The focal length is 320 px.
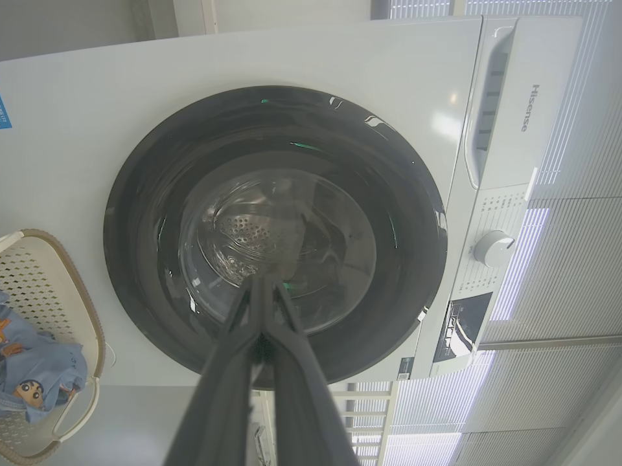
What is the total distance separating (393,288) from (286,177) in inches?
8.46

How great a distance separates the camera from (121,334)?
0.524 m

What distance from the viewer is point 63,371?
0.385 metres

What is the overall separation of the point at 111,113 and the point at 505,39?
1.425 ft

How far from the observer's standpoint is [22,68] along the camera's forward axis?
1.005 ft

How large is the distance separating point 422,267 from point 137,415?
89.5cm

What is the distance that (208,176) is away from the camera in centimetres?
38.6

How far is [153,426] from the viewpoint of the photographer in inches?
38.01

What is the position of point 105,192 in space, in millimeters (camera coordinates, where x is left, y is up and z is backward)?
(267, 53, -387)

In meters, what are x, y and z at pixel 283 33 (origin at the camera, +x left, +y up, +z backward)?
(0.028, 0.205, -0.323)

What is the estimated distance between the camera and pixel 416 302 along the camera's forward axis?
466mm

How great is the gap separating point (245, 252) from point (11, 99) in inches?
14.08

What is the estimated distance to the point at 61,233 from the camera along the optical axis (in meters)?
0.412

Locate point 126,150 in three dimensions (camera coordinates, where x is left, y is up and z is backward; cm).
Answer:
(22.3, 10.0, -36.3)

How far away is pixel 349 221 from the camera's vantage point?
17.94 inches

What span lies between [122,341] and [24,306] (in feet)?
0.532

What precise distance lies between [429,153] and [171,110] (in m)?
0.307

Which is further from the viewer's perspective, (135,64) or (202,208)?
(202,208)

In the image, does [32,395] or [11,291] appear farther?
[11,291]

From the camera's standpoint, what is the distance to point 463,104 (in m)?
0.376

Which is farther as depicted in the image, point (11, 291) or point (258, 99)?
point (11, 291)
